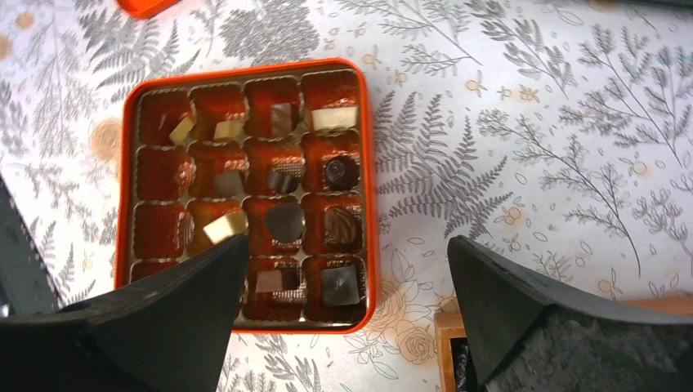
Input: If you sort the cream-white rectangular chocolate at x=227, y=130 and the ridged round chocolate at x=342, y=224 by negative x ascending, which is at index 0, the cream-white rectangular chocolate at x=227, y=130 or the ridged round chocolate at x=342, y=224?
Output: the ridged round chocolate
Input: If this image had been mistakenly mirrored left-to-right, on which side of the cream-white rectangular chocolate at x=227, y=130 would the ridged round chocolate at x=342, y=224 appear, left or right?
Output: left
